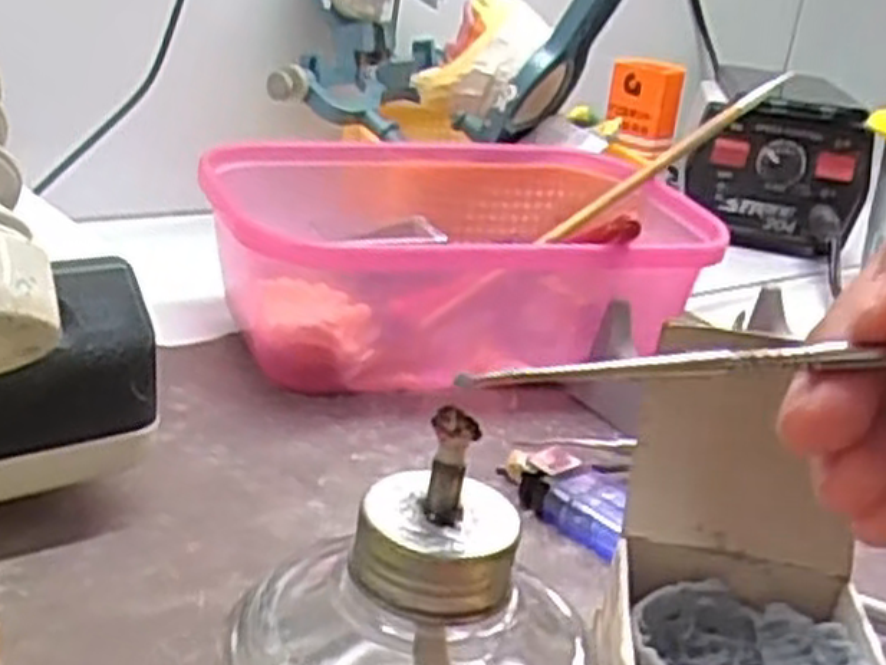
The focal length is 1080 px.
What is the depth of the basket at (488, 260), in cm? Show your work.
Endpoints: (217, 253), (725, 253)
Actual span ~ 20.3 cm
Span in pixels = 725 - 217 = 508 px
Distance from the camera = focal length * actual span / span in pixels = 1080 * 20.3 / 508 = 43.2 cm
